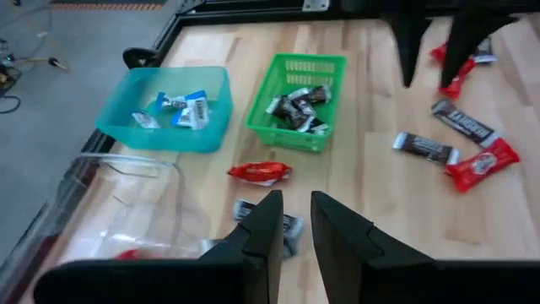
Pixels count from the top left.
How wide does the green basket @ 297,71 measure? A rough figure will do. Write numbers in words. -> twelve centimetres
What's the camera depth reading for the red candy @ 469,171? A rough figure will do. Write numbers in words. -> thirty-two centimetres
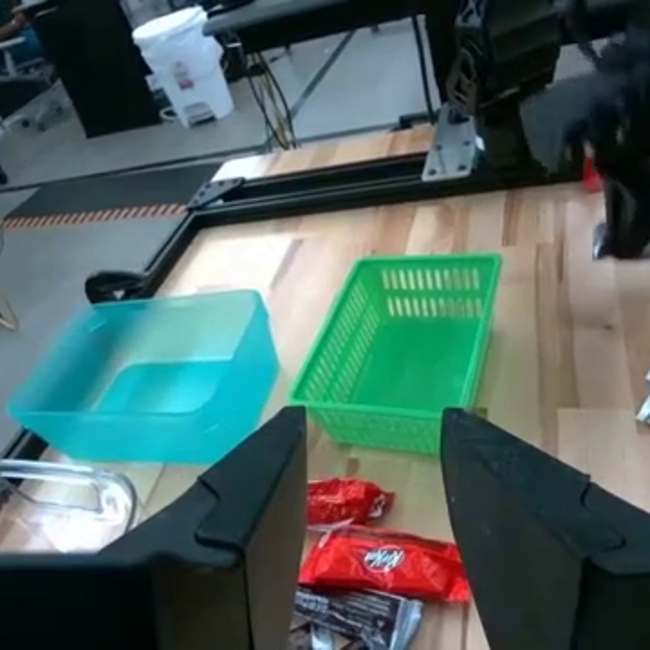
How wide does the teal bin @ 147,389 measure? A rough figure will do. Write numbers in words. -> twenty centimetres
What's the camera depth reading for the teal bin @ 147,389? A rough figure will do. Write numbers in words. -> fifty-one centimetres
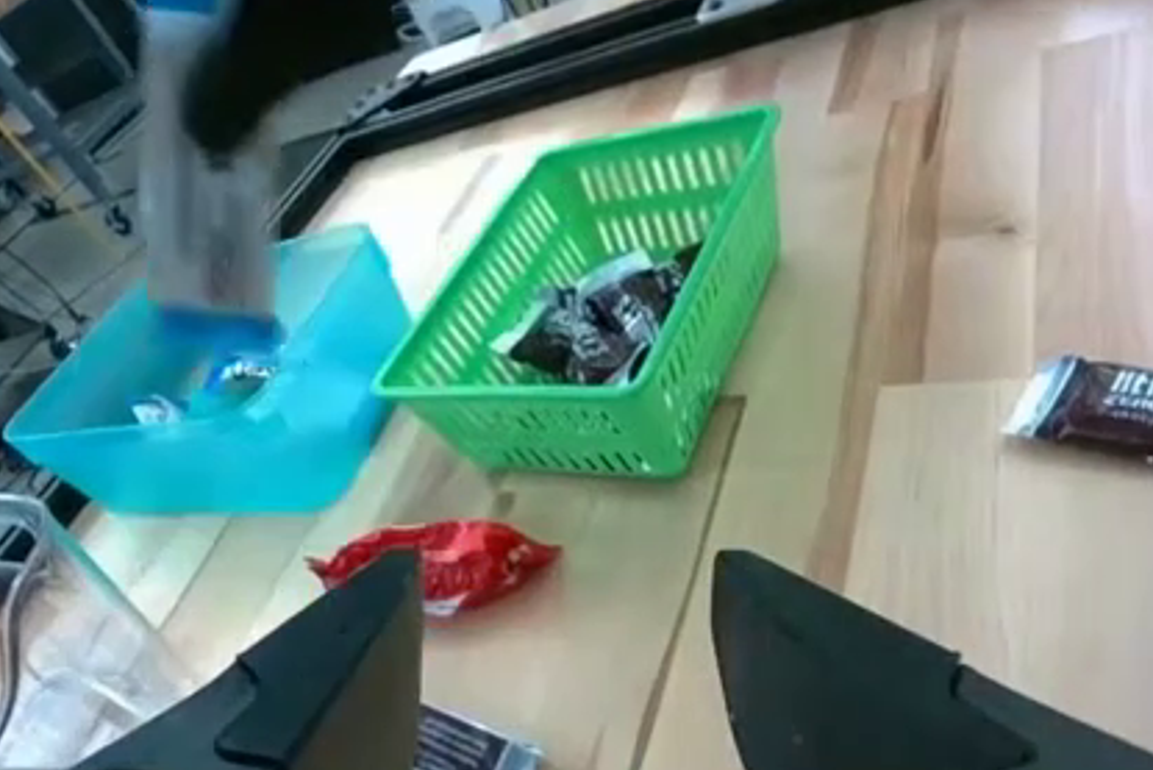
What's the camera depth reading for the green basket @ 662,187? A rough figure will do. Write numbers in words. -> thirty-eight centimetres
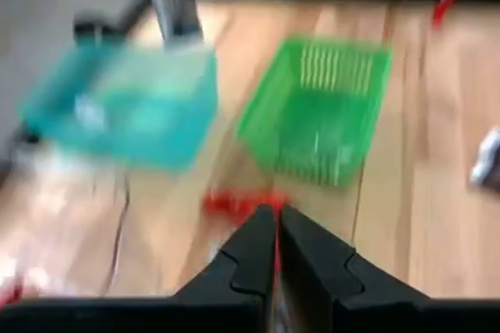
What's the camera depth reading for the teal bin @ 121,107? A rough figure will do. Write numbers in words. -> forty-five centimetres
